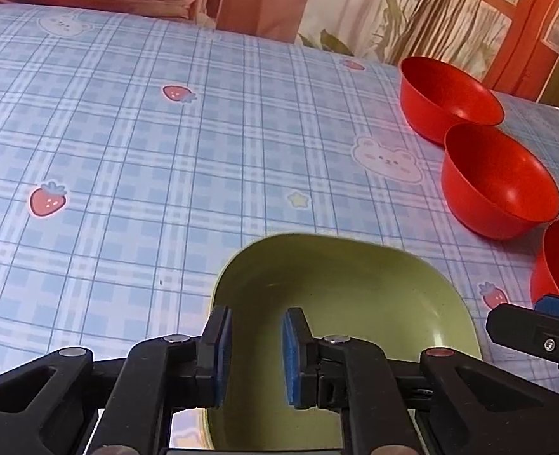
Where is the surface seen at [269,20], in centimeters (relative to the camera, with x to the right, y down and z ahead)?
(-1.2, -28.8, 62.0)

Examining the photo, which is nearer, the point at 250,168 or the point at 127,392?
the point at 127,392

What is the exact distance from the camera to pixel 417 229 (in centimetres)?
36.7

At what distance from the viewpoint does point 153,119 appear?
371 millimetres

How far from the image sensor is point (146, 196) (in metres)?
0.32

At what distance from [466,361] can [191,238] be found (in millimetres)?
233

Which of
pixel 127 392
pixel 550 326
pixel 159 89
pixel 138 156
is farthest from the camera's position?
pixel 159 89

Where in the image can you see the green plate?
[346,285]

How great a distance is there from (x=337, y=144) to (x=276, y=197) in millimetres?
98

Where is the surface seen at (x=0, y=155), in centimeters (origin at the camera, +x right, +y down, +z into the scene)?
(-20.3, -5.1, 30.2)

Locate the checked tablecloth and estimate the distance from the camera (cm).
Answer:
(73,157), 32.0 cm

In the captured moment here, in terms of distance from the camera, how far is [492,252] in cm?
37.2

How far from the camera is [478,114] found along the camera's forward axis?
472mm

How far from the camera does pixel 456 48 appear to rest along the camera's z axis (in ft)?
2.06

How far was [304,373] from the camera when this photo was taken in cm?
10.7

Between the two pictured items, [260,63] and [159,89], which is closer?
[159,89]

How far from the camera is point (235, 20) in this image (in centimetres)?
62.0

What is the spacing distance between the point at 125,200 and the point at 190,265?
67 mm

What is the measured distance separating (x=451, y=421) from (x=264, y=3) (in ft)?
2.06
